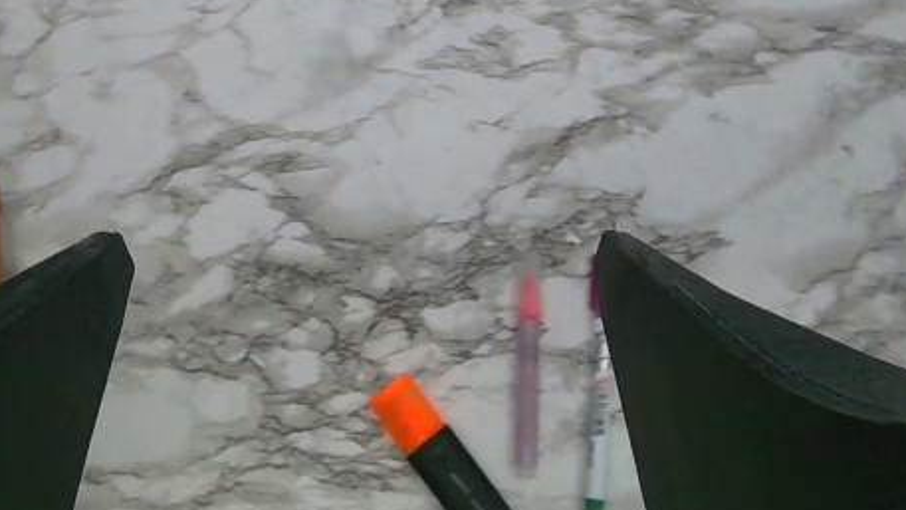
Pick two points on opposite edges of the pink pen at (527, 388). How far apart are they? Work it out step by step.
True size ≈ 11.9 cm
Edge pixels: (527, 253), (527, 473)
Apparent size = 473 - 253 = 220 px
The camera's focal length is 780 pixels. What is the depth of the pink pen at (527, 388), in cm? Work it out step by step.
Depth = focal length · true size / apparent size = 780 · 11.9 / 220 = 42.2 cm
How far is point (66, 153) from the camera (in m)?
0.490
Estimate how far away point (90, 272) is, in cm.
13.1
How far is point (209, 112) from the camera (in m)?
0.502
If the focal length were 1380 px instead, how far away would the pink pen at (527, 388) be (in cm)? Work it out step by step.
Depth = focal length · true size / apparent size = 1380 · 11.9 / 220 = 74.6 cm
